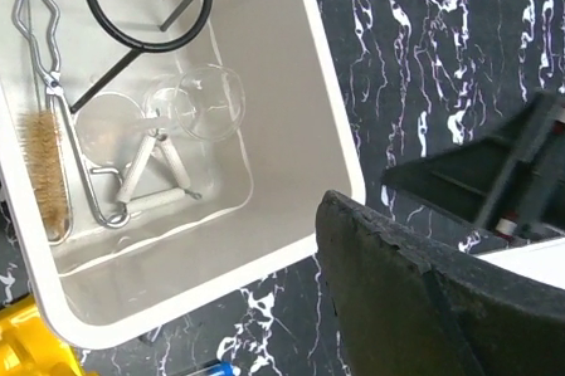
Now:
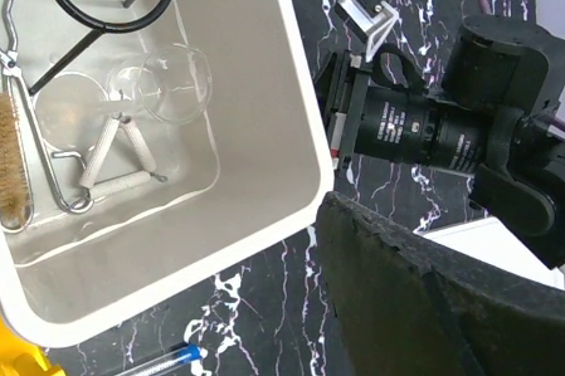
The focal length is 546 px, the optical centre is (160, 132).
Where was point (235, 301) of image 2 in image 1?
[269, 320]
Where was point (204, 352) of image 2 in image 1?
[237, 371]
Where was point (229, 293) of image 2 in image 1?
[262, 312]
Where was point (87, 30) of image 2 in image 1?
[126, 50]
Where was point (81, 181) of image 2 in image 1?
[118, 196]
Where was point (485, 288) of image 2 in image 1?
on the gripper
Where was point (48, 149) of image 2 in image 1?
[87, 165]
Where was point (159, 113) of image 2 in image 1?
[194, 131]
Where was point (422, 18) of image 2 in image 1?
[457, 41]
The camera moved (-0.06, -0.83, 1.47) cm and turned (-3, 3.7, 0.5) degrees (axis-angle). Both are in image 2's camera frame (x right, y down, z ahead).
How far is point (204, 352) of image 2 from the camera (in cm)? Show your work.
In image 1: (237, 371)
Lens distortion: small
With the camera's turn undone = (237, 371) rotated by (3, -3.7, -0.5) degrees = (202, 336)
Disparity in y = 336 − 352 = -16 px
Pixels from centre = 336 − 132 = 204 px
Depth = (focal length × move down − pixels from centre × move ahead) / disparity = (546 × (-0.83) − 204 × 1.47) / (-16) = (-453.18 − 299.88) / (-16) = -753.06 / (-16) = 47.1 cm
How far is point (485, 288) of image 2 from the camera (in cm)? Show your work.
In image 1: it moves with the camera, so can't triangulate
Estimated depth ≈ 7.9 cm
